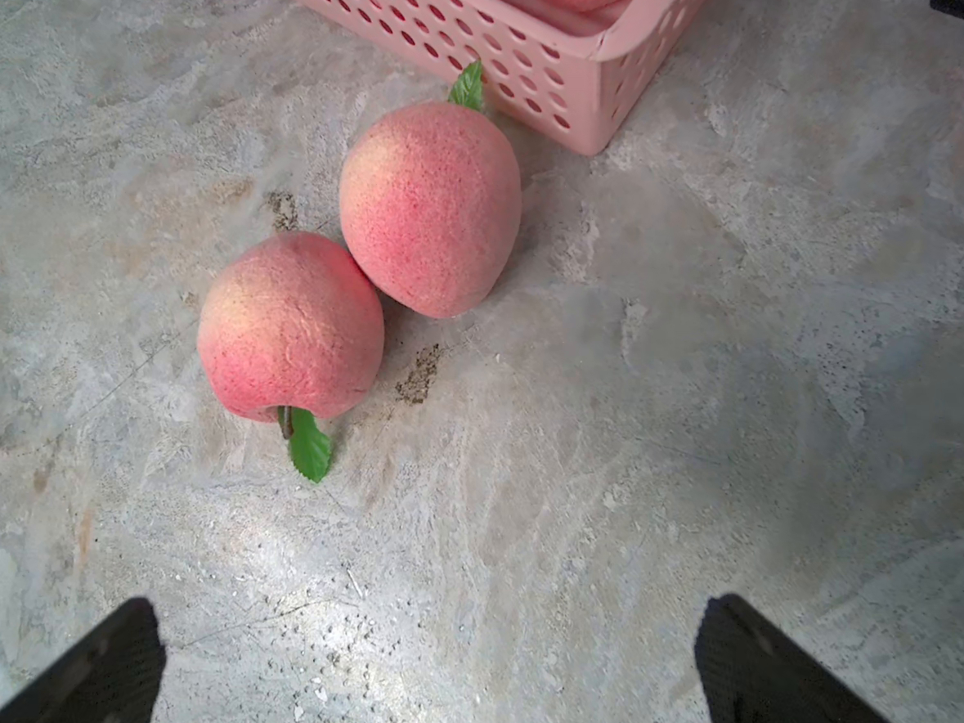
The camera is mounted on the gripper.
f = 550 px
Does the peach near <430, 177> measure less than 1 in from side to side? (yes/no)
no
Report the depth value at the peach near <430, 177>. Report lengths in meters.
0.195 m
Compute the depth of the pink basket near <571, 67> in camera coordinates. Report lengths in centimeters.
18.8 cm
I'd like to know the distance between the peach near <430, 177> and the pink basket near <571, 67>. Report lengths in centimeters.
5.9 cm
